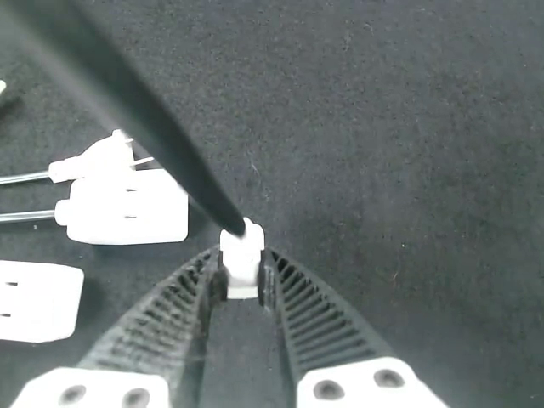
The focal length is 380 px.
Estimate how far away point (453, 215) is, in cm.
18.9
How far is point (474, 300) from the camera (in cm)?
17.9
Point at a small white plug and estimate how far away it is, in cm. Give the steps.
Location: (240, 254)
Edge pixels: (223, 258), (261, 258)
Span in pixels = 261 - 223 = 38 px
Real span ≈ 1.2 cm
Depth = focal length × real span / span in pixels = 380 × 1.2 / 38 = 12.0 cm
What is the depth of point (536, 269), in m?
0.184
